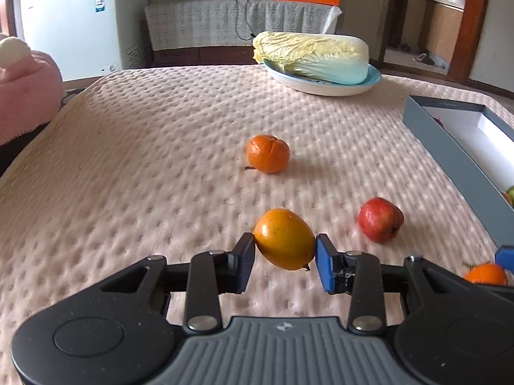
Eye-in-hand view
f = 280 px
(1) Using a heat-style depth colormap where near is light and far is dark, would the red apple at pixel [379, 219] or the cabbage at pixel [312, 55] be the lighter patch? Pick the red apple at pixel [379, 219] or the cabbage at pixel [312, 55].
1) the red apple 2) the cabbage
Solution: 1)
(2) From the camera's spot, on which side of the red apple at pixel [379, 219] should I tell someone to look for the oval yellow-orange fruit at pixel [284, 239], left or right?
1) right 2) left
Solution: 2)
(3) If you slide a sheet of paper up over the printed photo from its bottom edge, which of the cabbage at pixel [312, 55] or the red apple at pixel [379, 219] gets hidden first?
1) the red apple 2) the cabbage
Solution: 1)
(4) If the two objects were actually the same size, which would look bigger in the image, the red apple at pixel [379, 219] or the cabbage at pixel [312, 55]?
1) the cabbage 2) the red apple
Solution: 2)
